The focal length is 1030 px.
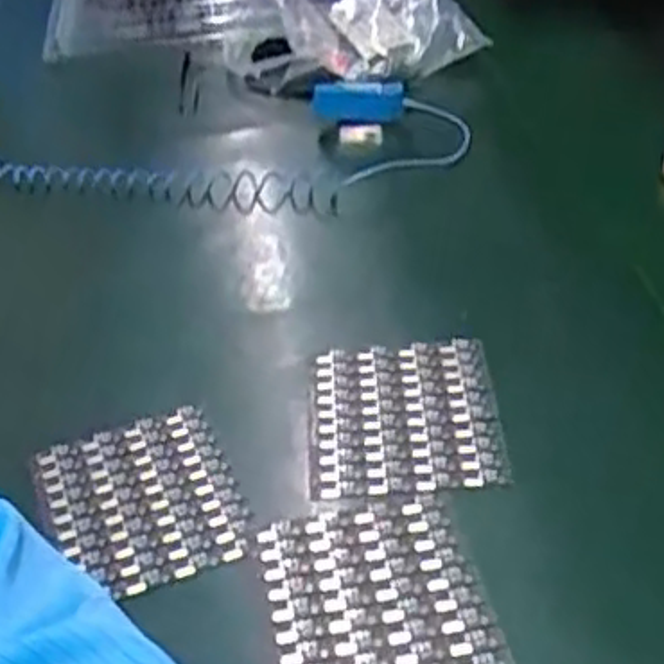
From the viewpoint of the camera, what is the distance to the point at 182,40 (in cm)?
82.0

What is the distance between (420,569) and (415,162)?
316 millimetres

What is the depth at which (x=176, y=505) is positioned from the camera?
42.5 cm

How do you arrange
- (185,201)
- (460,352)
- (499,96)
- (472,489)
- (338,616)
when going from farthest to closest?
(499,96) → (185,201) → (460,352) → (472,489) → (338,616)

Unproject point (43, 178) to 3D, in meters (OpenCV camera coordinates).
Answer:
(-0.185, -0.098, 0.664)

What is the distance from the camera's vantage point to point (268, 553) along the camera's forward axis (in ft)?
1.304

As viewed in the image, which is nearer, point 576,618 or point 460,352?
point 576,618

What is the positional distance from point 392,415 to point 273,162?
0.895ft

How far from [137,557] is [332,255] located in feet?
0.856

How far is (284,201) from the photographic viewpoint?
0.620m

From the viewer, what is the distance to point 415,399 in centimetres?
46.0

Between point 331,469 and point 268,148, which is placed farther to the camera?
point 268,148

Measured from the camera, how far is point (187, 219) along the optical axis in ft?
2.098

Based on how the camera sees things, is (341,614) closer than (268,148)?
Yes

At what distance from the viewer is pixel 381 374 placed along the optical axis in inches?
18.79

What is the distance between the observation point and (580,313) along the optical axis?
59.0 cm

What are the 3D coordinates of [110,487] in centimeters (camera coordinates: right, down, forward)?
(-9.6, 6.7, 43.7)

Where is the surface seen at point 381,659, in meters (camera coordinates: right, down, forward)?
(0.017, 0.115, 0.355)

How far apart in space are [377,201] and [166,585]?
32.8cm

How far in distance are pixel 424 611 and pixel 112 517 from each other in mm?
137

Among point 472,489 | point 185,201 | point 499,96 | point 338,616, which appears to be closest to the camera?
point 338,616

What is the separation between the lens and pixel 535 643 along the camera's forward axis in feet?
1.281

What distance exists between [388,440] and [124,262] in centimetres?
26.9
